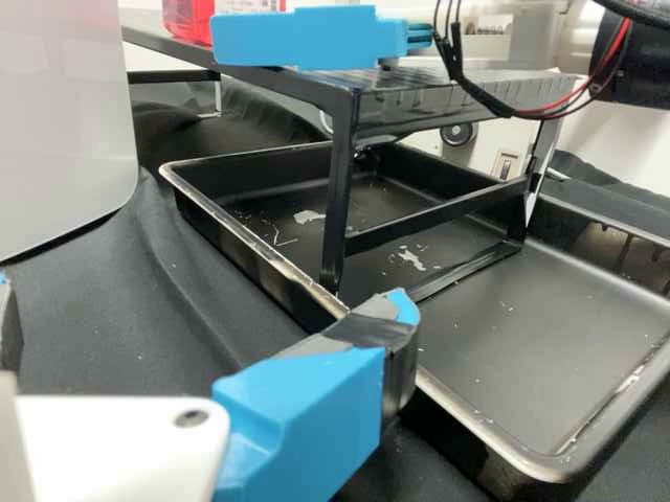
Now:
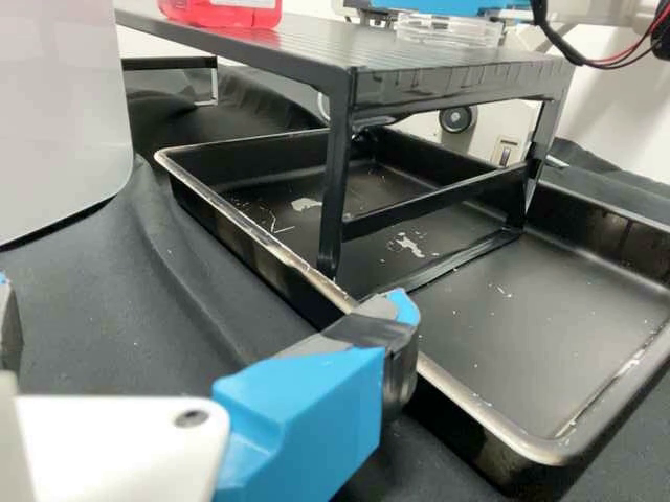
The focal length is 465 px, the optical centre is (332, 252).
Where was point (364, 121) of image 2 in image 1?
[366, 140]
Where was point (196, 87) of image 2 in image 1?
[199, 99]
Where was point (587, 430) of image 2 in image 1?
[588, 447]
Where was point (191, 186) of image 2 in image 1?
[194, 200]
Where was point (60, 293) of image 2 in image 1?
[65, 306]
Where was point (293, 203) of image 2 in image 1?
[296, 216]
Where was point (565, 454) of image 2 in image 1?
[566, 471]
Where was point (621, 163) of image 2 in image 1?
[621, 175]
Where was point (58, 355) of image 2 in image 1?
[63, 369]
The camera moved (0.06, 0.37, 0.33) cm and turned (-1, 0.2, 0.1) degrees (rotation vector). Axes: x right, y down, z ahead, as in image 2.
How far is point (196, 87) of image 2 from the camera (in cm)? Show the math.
In image 1: (199, 99)
Lens distortion: small
Without the rotation = (199, 99) rotated by (1, -0.2, -0.1) degrees = (196, 90)
Shift in y = 90 - 87 = 3 px, too small to triangulate
Depth by eye ≈ 78.6 cm
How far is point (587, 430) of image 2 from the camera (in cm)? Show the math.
In image 1: (588, 447)
Lens distortion: small
Without the rotation = (588, 447) rotated by (1, -0.2, -0.1) degrees = (584, 437)
Shift in y = 437 - 430 = 7 px, too small to triangulate
Depth by eye ≈ 17.9 cm
